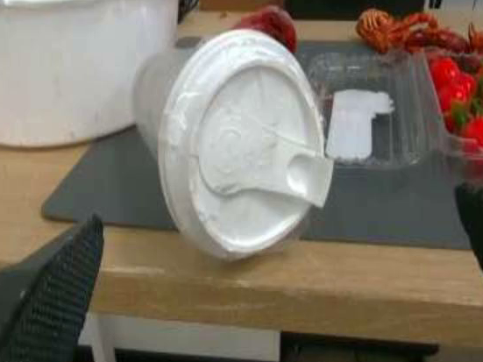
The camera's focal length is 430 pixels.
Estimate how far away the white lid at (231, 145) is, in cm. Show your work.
Physical span: about 8.2 cm
Endpoints: (159, 169), (319, 116)
Span in the image = sqrt((319 - 159)^2 + (169 - 116)^2) = 169 px
Depth = focal length * physical span / span in the image = 430 * 8.2 / 169 = 20.9 cm
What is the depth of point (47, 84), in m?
0.316
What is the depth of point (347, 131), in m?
0.340
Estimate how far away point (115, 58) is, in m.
0.329
